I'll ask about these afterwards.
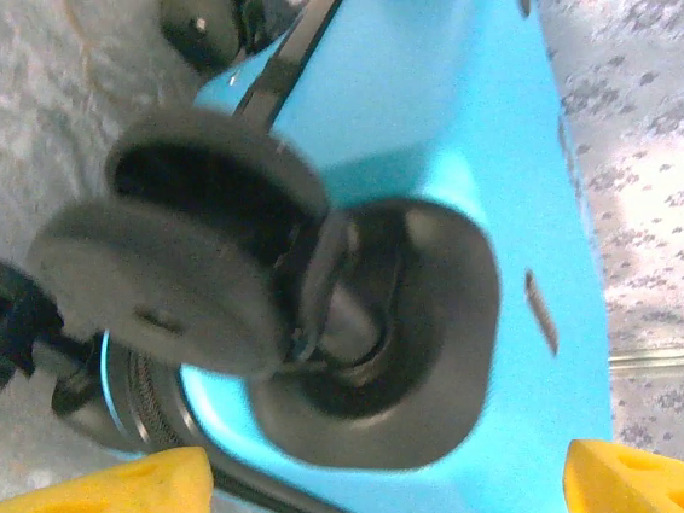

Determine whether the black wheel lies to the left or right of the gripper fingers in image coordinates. Left.
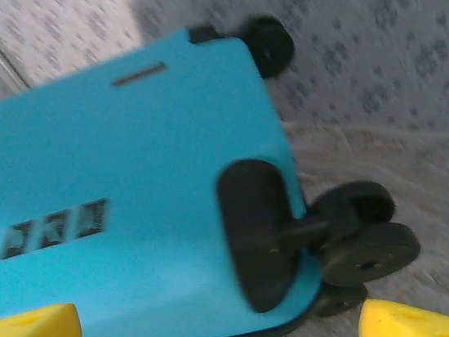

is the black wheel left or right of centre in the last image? Right.
